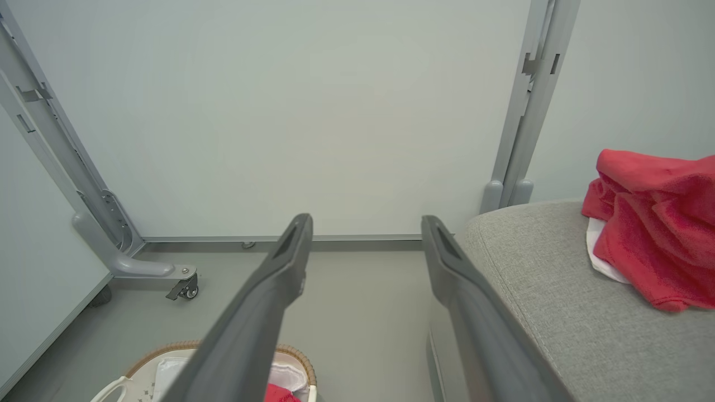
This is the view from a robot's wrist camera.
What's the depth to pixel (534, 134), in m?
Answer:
0.551 metres or so.
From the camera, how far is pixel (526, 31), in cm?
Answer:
45.8 centimetres.
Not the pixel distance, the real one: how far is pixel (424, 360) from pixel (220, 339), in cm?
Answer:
approx 55.8 centimetres
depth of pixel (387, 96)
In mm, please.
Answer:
526 millimetres.
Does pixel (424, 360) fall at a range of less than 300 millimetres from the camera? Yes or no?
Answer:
no
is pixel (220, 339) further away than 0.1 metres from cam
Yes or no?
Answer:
no
